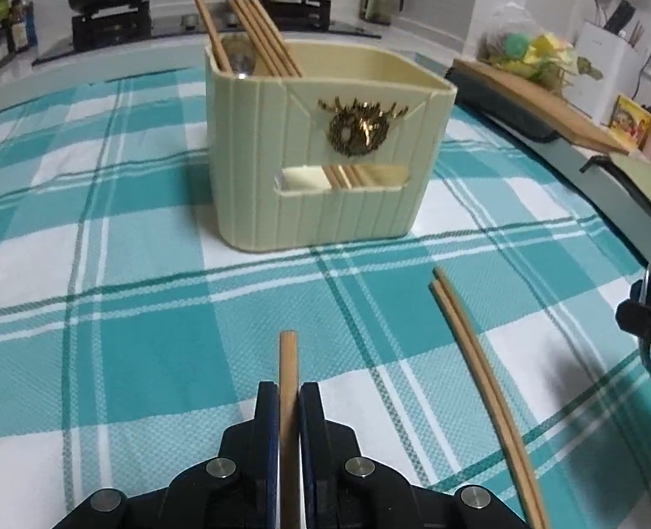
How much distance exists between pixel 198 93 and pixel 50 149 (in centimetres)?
22.4

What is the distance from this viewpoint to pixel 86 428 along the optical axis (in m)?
0.148

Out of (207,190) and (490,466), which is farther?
(207,190)

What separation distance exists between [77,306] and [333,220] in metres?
0.183

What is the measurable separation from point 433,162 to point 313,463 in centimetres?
22.5

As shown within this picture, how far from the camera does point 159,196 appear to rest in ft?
0.957

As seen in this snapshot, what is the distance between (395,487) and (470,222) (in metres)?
0.301

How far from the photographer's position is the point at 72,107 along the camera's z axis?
0.435m

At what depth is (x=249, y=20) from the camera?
10.05 inches

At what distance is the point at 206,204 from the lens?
292 millimetres

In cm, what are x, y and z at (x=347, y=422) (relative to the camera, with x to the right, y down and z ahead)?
(1.3, 8.0, 17.8)

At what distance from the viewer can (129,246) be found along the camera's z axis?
245 mm

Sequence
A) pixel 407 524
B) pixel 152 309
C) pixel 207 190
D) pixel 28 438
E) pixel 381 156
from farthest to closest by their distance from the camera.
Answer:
pixel 207 190
pixel 381 156
pixel 152 309
pixel 28 438
pixel 407 524

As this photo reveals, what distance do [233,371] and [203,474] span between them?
12.1 cm

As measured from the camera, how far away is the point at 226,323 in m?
0.212

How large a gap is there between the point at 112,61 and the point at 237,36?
16.28 inches

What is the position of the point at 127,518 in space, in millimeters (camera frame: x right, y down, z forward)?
(-41, 53, 57)

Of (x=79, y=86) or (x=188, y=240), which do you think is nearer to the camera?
(x=188, y=240)

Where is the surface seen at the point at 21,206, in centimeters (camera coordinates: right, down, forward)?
(-28.1, -6.3, 26.3)

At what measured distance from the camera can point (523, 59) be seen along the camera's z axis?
2.319ft

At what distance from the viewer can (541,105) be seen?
0.485m

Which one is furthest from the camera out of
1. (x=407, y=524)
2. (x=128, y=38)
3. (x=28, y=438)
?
(x=128, y=38)

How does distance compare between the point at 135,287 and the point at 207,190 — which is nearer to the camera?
the point at 135,287
